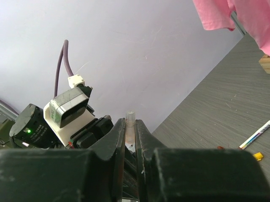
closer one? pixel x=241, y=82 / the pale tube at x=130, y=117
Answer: pale tube at x=130, y=117
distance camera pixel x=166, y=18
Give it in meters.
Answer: 0.739
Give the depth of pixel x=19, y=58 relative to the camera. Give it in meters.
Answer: 0.685
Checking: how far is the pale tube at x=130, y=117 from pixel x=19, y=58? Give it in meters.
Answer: 0.750
